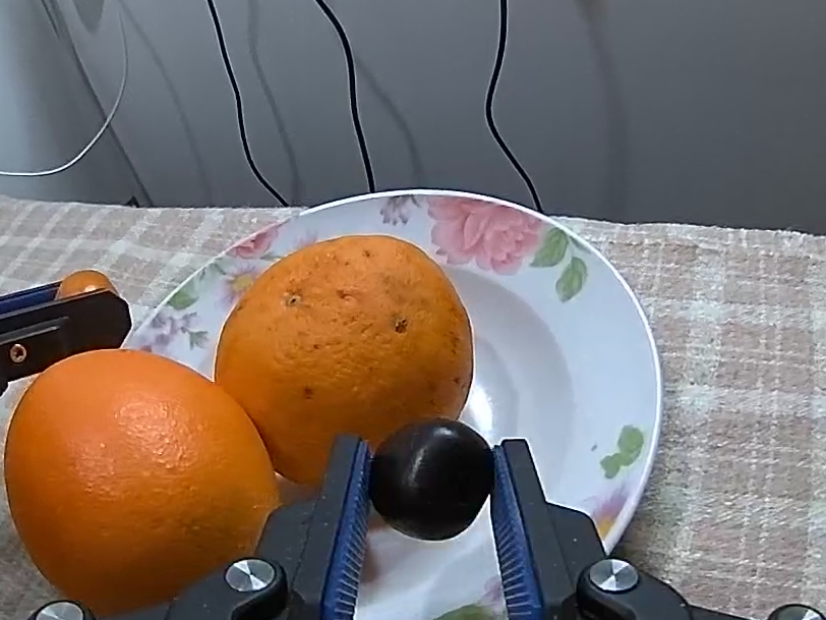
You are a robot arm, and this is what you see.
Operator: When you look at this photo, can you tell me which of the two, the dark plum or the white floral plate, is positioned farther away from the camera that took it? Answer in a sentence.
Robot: Between the dark plum and the white floral plate, the more distant from the lens is the white floral plate.
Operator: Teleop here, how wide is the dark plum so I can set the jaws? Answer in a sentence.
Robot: Edge to edge, the dark plum spans 22 mm.
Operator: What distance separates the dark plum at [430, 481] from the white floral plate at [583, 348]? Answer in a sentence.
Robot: The distance of the dark plum from the white floral plate is about 86 mm.
